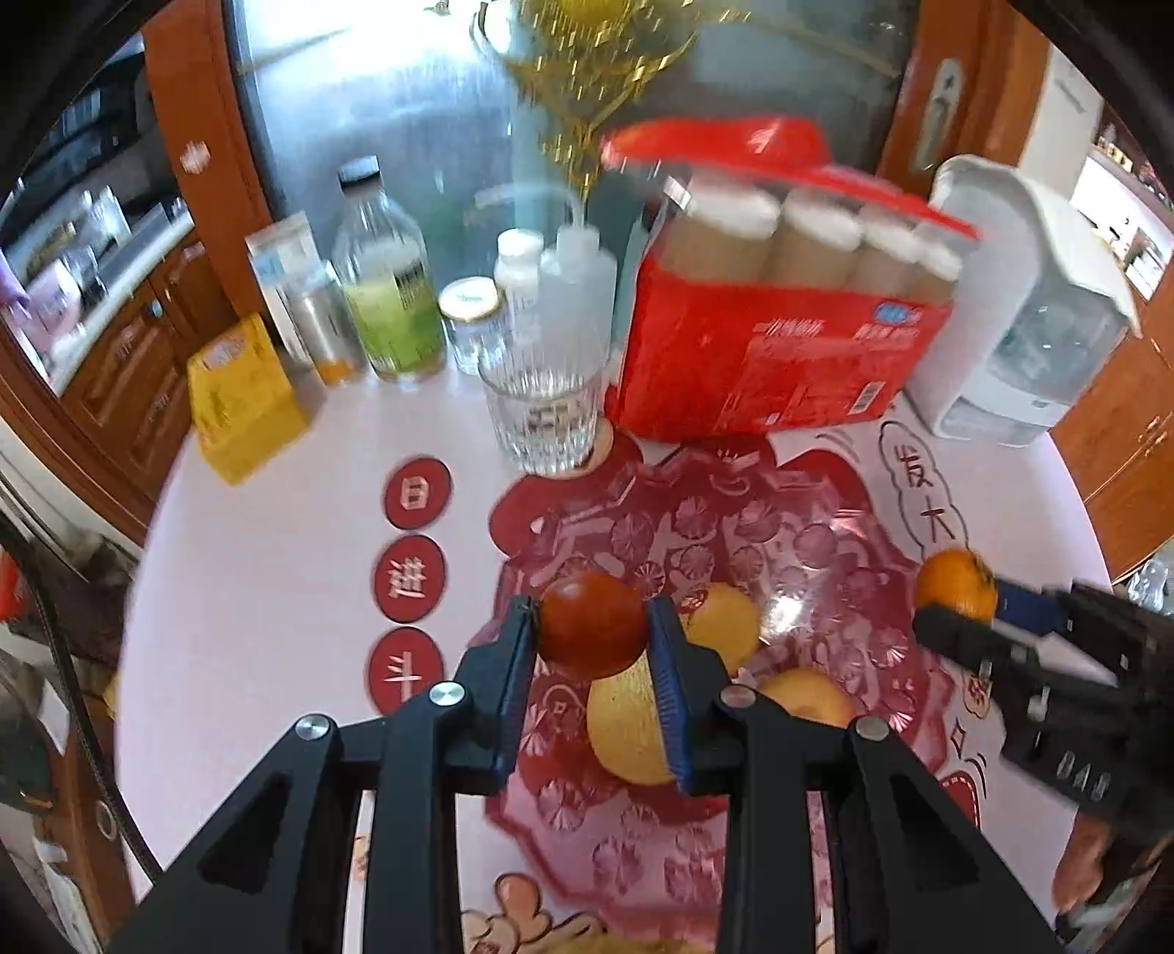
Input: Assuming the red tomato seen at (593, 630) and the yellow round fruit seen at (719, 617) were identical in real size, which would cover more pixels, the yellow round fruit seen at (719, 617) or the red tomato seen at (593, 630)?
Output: The red tomato
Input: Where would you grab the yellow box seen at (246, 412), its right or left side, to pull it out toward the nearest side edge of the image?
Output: Left
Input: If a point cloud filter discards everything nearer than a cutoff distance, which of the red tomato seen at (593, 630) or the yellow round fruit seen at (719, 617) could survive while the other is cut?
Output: The yellow round fruit
